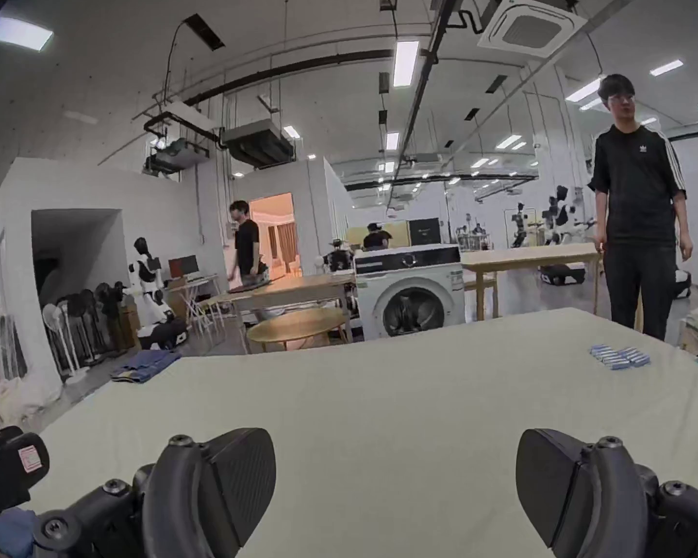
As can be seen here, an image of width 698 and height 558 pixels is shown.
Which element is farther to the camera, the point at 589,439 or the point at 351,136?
the point at 351,136

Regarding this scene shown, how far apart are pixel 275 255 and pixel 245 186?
1.902 meters

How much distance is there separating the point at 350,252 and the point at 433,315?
65.26 inches

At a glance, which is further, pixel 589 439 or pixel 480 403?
pixel 480 403

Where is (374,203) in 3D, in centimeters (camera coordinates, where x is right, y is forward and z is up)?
(73.4, 826.6, 233.4)

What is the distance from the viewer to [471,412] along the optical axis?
453 mm

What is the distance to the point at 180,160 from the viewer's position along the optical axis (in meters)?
4.989

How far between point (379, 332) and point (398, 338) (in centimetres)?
56.3

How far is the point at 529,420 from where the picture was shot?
37.6 centimetres

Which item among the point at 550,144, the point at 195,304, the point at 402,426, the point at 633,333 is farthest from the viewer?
the point at 550,144

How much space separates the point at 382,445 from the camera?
0.416 meters

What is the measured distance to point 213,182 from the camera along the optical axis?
5.678 metres

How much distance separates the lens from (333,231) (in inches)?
257.38

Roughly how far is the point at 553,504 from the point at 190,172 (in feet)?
23.838

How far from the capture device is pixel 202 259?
5849mm

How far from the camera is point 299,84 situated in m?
5.830

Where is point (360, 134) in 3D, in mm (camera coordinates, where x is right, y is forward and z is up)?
(220, 7956, 4518)

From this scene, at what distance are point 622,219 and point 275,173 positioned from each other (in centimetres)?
663.2

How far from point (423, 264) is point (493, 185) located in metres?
7.171

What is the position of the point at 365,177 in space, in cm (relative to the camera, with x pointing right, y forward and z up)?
(43.5, 831.1, 318.5)

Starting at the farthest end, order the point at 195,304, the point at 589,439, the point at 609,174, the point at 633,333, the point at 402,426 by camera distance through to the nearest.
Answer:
1. the point at 195,304
2. the point at 609,174
3. the point at 633,333
4. the point at 402,426
5. the point at 589,439

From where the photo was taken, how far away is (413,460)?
366 millimetres
